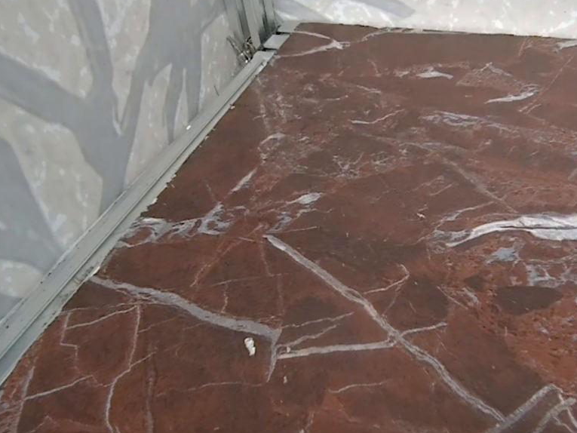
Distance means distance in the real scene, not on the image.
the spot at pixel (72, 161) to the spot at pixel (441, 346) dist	27 cm
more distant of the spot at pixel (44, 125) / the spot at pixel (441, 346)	the spot at pixel (44, 125)
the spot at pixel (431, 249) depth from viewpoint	24 cm
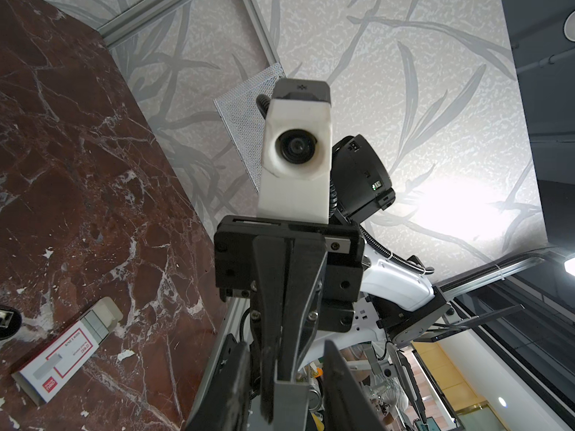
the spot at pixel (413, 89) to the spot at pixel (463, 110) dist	15 cm
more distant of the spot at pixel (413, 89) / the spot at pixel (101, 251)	the spot at pixel (413, 89)
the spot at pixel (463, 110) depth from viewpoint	68 cm
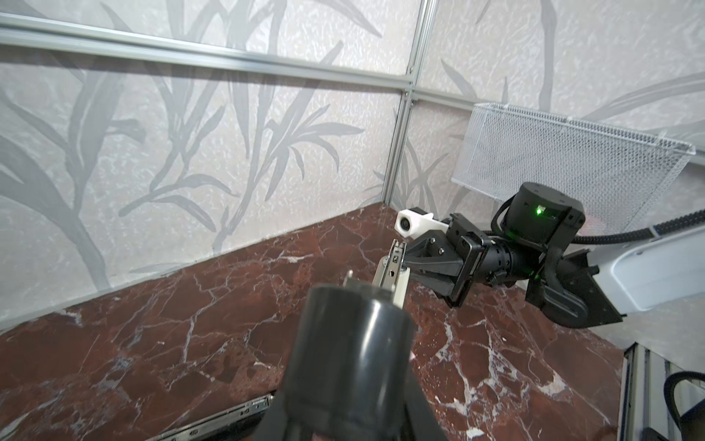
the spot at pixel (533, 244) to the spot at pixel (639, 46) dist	47 cm
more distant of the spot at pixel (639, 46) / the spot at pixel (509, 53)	the spot at pixel (509, 53)
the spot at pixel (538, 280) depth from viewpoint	30 cm
